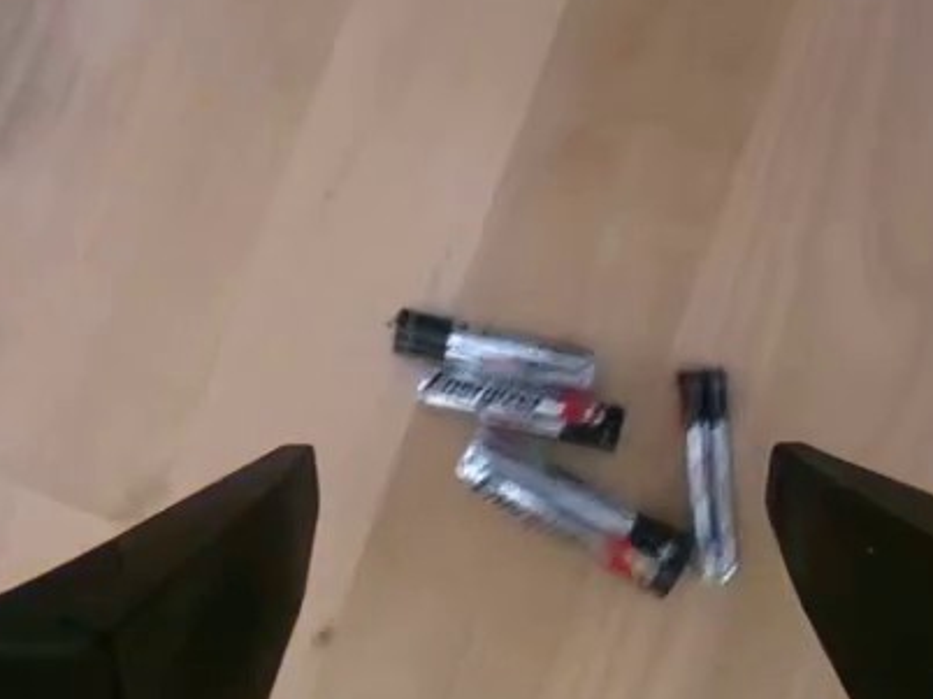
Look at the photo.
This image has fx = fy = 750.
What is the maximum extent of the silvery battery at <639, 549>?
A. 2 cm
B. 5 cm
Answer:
B
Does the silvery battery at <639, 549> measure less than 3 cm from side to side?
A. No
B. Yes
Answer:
B
